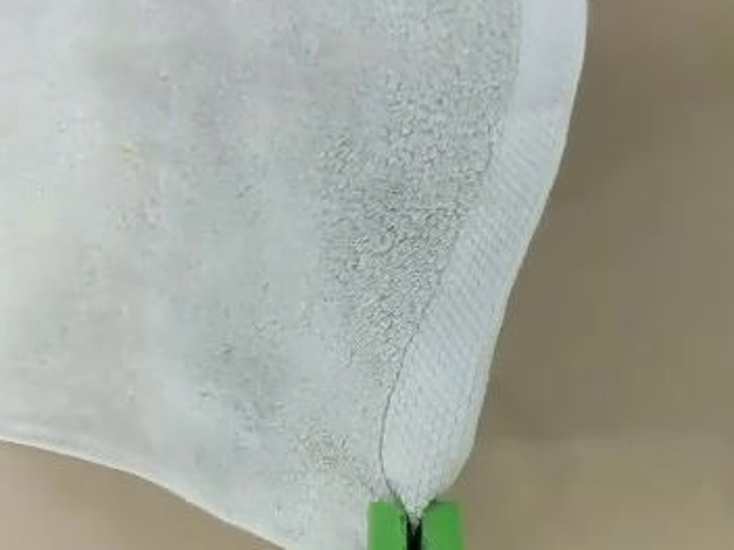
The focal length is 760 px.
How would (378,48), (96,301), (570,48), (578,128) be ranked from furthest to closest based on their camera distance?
(96,301), (578,128), (378,48), (570,48)

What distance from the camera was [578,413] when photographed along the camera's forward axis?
0.266 m

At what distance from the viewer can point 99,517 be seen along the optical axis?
309 millimetres

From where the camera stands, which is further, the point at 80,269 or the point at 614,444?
the point at 80,269

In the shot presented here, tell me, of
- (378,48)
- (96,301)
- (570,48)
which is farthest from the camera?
(96,301)

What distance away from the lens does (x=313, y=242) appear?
0.796ft

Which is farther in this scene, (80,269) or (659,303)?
(80,269)

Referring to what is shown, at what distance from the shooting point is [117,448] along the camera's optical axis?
0.983 feet

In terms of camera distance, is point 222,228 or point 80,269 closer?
point 222,228

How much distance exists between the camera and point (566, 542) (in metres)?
0.273

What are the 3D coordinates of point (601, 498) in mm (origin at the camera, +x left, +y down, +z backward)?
(-89, 84, -268)

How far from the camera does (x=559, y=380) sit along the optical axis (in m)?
0.266

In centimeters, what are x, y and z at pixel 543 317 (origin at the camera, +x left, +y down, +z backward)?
(-6.3, 1.5, -26.4)

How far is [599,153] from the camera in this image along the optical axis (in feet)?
0.831

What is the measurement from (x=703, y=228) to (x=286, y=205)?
0.145 meters

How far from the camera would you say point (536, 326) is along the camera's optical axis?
26.5cm

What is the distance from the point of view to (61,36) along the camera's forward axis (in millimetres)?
281

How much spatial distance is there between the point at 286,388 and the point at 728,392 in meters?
0.160

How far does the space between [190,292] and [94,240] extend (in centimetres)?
5.0

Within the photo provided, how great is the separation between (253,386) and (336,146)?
0.088 metres

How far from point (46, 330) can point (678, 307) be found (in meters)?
0.251

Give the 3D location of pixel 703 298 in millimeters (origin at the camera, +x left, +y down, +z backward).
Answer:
(-120, 7, -252)

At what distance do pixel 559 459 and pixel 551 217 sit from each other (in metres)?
0.090
